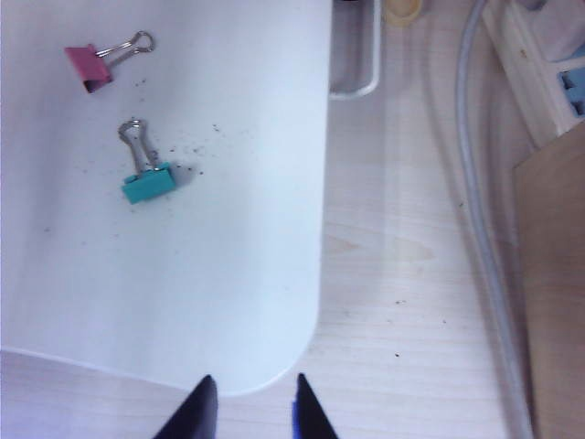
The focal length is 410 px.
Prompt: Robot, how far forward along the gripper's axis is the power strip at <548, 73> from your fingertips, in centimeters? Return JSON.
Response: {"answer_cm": 23.6}

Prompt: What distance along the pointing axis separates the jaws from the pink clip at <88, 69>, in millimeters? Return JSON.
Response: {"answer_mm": 184}

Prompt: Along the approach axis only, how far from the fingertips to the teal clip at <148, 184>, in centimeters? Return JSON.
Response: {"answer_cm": 13.4}

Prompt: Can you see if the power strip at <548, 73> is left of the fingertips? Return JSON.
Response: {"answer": false}

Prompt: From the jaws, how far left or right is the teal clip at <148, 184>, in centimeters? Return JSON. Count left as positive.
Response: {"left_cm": 7.3}

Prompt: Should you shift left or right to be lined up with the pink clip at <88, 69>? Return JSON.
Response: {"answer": "left"}

